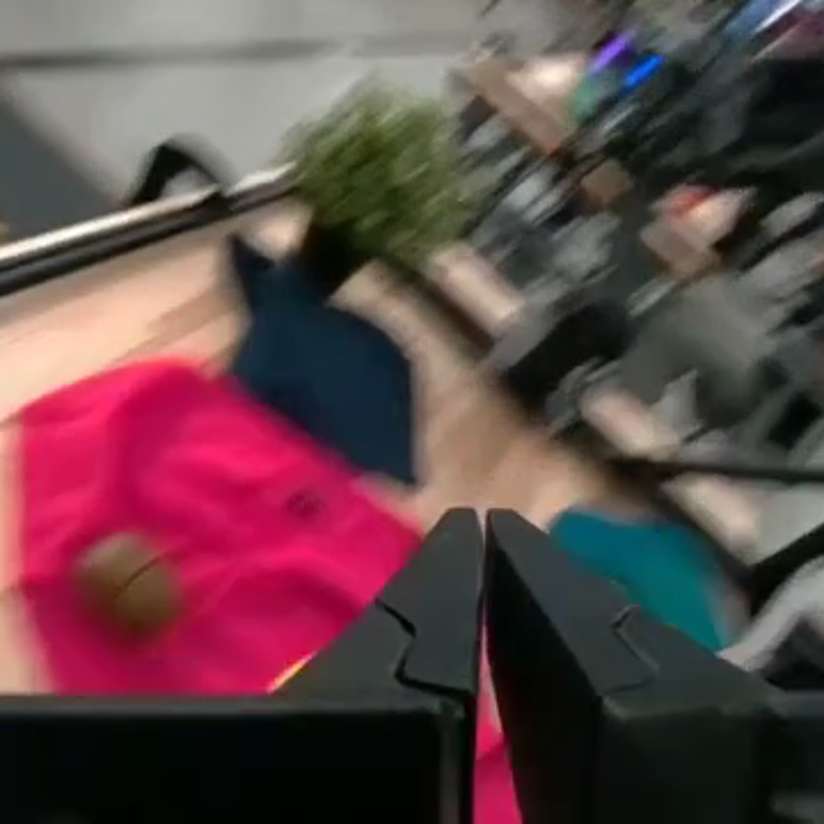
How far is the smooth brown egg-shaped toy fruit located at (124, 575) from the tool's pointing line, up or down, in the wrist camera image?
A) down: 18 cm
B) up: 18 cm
A
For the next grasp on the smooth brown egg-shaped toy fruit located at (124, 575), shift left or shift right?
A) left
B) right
A
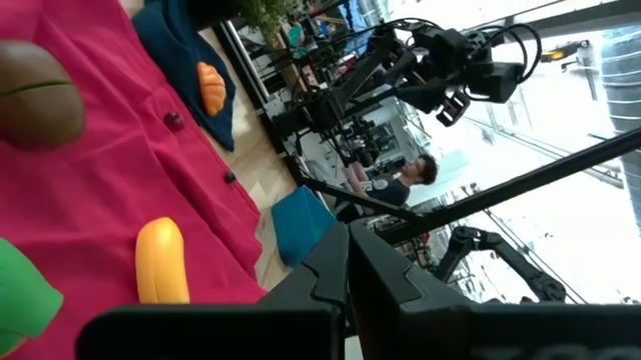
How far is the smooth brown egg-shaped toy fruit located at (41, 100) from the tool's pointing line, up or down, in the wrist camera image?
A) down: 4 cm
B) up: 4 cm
B
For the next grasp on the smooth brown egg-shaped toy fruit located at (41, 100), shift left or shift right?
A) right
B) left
B
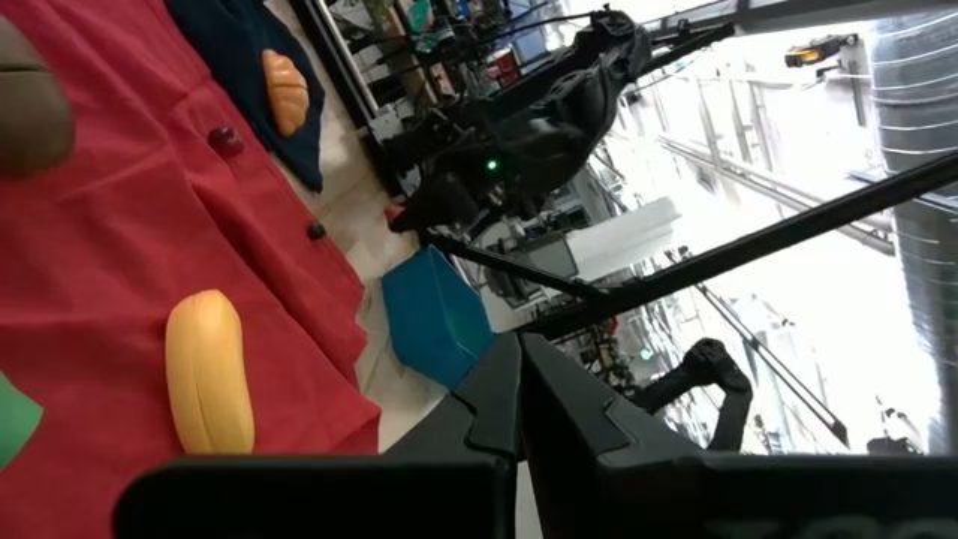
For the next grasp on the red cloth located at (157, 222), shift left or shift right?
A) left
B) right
A
